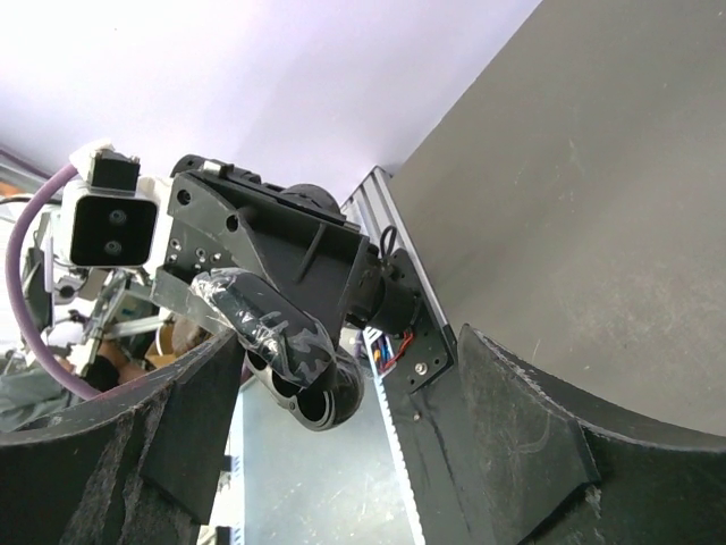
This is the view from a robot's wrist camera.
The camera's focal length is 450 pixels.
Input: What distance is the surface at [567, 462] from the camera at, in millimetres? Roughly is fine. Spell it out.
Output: seventy-three millimetres
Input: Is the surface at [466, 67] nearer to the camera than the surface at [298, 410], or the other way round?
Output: the surface at [298, 410]
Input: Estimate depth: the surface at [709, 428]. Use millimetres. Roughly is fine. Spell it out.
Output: two hundred ninety millimetres
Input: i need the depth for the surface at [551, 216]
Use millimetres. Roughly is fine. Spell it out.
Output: four hundred forty-eight millimetres
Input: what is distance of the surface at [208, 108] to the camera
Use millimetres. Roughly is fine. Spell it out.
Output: six hundred forty-four millimetres
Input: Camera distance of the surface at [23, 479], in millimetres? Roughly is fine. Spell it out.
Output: fifty-one millimetres
